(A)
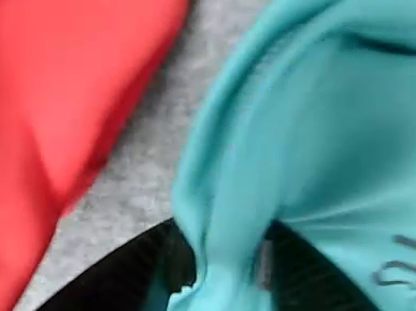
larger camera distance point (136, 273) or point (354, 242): point (354, 242)
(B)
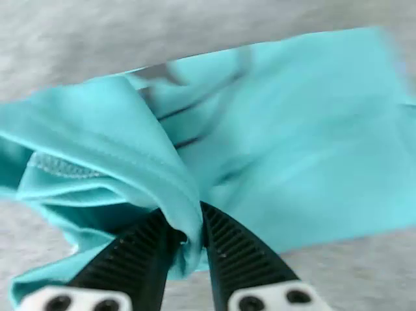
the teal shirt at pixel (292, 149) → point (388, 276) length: 0.151 meters
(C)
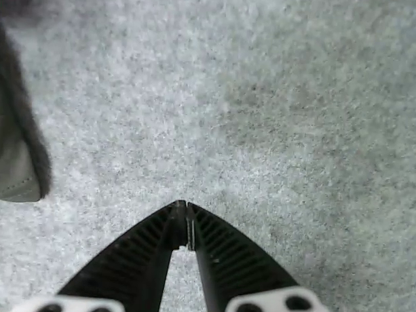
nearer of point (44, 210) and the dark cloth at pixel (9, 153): the dark cloth at pixel (9, 153)
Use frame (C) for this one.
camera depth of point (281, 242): 0.180 meters
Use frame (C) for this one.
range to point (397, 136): 0.157 meters
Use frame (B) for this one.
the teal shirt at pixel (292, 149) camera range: 0.167 meters
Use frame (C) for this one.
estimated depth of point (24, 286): 0.188 meters
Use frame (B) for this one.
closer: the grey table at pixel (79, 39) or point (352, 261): the grey table at pixel (79, 39)
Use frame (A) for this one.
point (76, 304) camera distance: 0.094 meters
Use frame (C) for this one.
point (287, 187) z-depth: 0.166 meters
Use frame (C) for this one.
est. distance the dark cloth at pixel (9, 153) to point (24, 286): 0.097 meters
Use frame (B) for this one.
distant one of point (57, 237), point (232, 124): point (57, 237)
